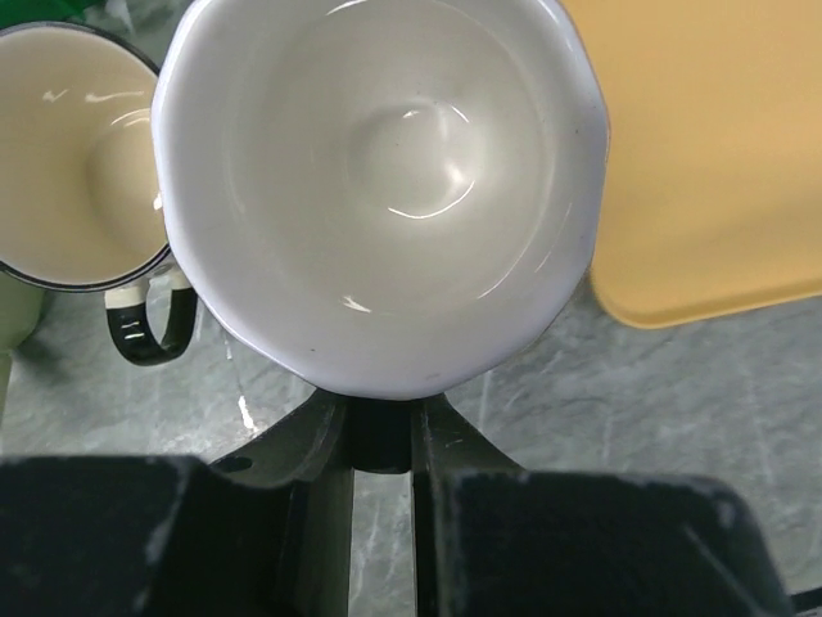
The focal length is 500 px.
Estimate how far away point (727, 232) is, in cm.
27.6
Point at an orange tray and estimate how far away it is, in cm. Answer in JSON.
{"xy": [712, 82], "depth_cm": 26.4}
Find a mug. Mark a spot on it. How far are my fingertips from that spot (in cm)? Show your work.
Where the fingertips would meet: at (389, 371), depth ≈ 14.9 cm
Mug: at (380, 167), depth ≈ 10.9 cm
Ahead = object depth − fingertip depth = 10.9 − 14.9 = -4.0 cm
Right of the fingertips ≈ 0.0 cm
Down from the fingertips ≈ -4.9 cm
Distance = √(ahead² + right² + down²) = √((-4.0)² + 0.0² + (-4.9)²) = 6.3 cm
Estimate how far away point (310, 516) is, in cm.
6.3
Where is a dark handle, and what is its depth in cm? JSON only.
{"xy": [130, 328], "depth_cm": 18.8}
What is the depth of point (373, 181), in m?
0.11
